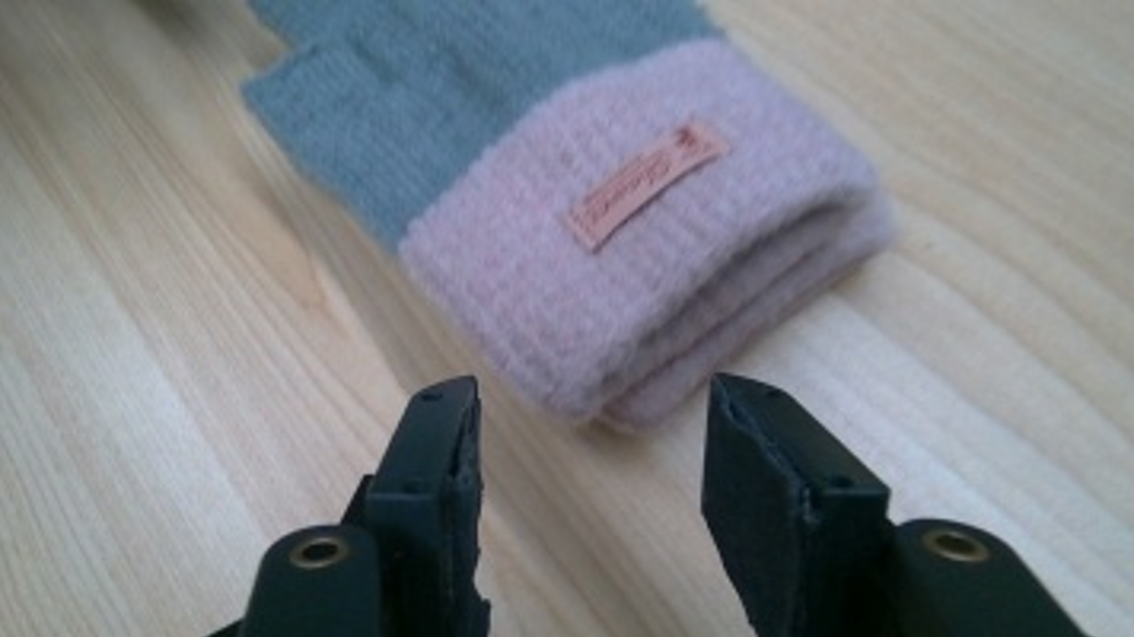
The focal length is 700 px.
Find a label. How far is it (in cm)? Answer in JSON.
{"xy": [692, 148], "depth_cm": 12.5}
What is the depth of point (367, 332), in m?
0.16
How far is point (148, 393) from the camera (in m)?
0.16
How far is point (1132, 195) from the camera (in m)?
0.16
